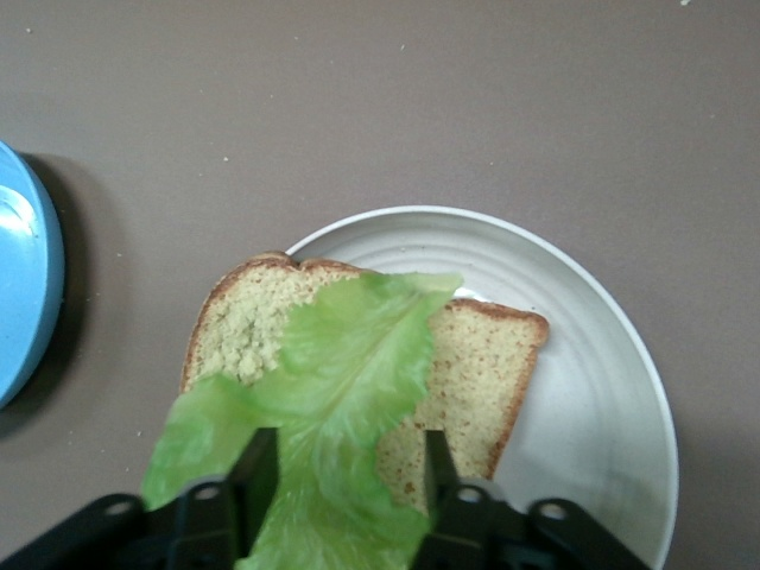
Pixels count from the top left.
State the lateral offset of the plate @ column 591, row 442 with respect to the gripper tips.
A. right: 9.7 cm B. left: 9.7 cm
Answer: A. right: 9.7 cm
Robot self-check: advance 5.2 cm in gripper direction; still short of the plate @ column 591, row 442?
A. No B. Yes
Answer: A. No
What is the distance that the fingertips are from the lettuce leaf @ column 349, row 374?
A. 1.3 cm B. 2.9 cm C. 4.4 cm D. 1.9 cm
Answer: B. 2.9 cm
